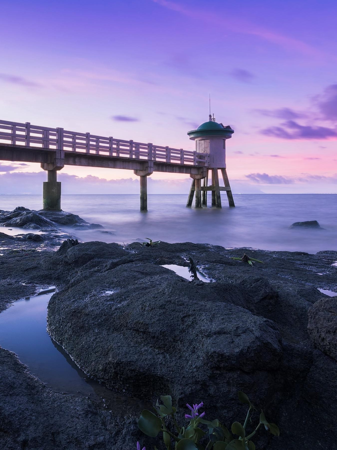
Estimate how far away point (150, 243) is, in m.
6.258
